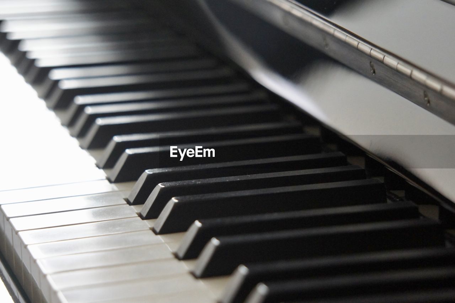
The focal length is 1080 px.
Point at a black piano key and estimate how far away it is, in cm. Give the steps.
Pixel: (316, 244)
Opposite edges: (198, 259), (442, 229)
Size in the image = sqrt((442 - 198)**2 + (259 - 229)**2) = 246 px
Actual size ~ 8.1 cm
Depth = focal length * actual size / size in the image = 1080 * 8.1 / 246 = 35.6 cm
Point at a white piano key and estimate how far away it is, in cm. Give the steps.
Pixel: (117, 274)
Opposite edges: (48, 279), (185, 267)
Size in the image = sqrt((185 - 48)**2 + (279 - 267)**2) = 138 px
Actual size ~ 4.5 cm
Depth = focal length * actual size / size in the image = 1080 * 4.5 / 138 = 35.2 cm
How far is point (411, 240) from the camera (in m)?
0.365
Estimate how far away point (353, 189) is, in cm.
39.8
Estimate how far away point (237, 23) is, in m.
0.524
